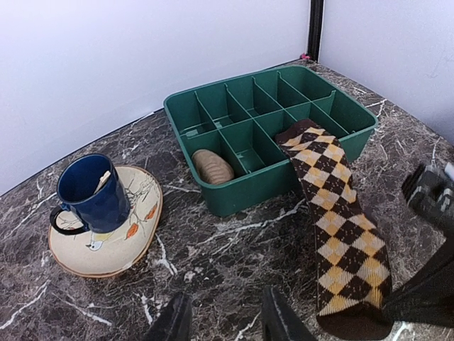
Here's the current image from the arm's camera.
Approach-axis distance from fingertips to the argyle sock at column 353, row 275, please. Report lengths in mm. 61
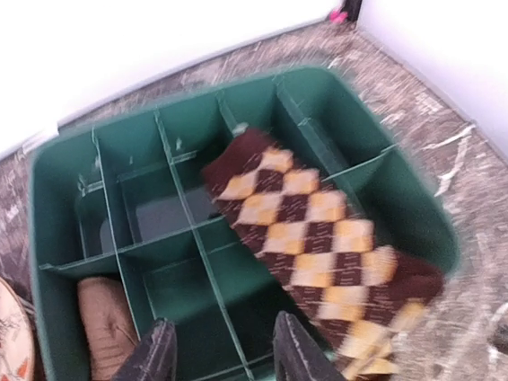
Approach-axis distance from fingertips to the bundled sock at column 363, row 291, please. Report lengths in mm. 60
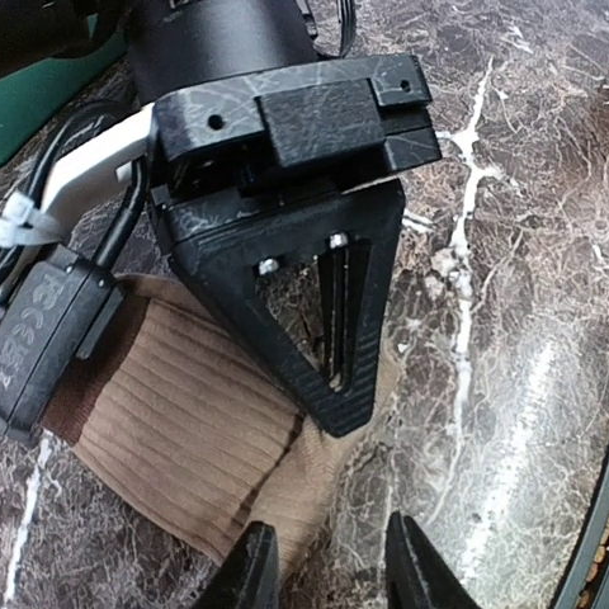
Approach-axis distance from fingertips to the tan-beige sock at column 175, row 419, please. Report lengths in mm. 67
